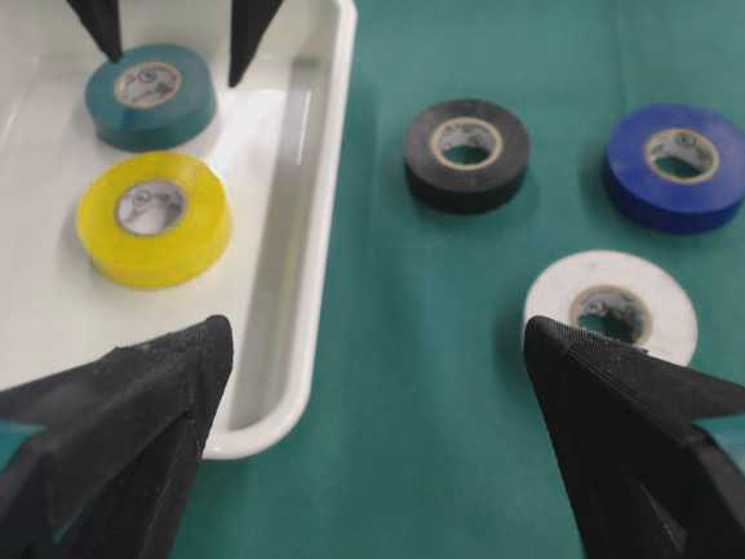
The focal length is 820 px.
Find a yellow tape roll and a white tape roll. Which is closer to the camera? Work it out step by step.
Yellow tape roll: pixel (154, 216), depth ~ 43.2 cm
White tape roll: pixel (616, 289), depth ~ 38.4 cm
Compare the depths: 38.4 < 43.2
Closer to the camera: white tape roll
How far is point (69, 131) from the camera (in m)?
0.48
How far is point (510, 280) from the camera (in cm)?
41.2
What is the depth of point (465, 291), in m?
0.41
